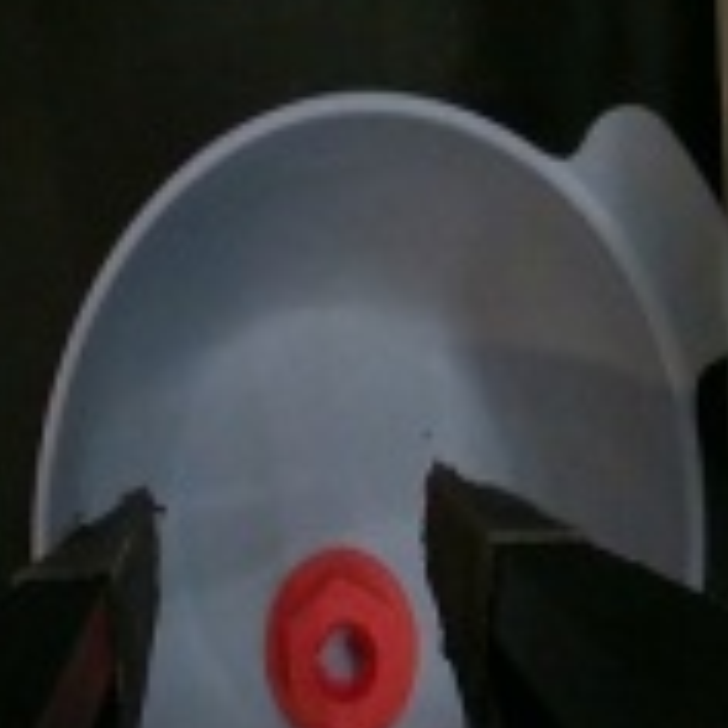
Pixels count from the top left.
Q1. Give me the range from the camera to the spot at pixel (564,64). Answer in cm.
A1. roughly 25.7 centimetres

Q2. Give me the range from the camera to the spot at pixel (169,644). Answer in cm.
A2. roughly 22.5 centimetres

Q3. Give me the range from the camera to the spot at pixel (299,441). Answer in cm.
A3. roughly 23.5 centimetres

Q4. Give me the range from the camera to the spot at pixel (305,422). Answer in cm.
A4. roughly 23.6 centimetres

Q5. Give me the range from the camera to the spot at pixel (508,453). Answer in cm.
A5. roughly 23.7 centimetres

Q6. Give me the range from the camera to the spot at pixel (336,496). Answer in cm.
A6. roughly 23.5 centimetres

Q7. For this image, determine the depth of the spot at pixel (169,157). Answer in cm.
A7. roughly 24.4 centimetres

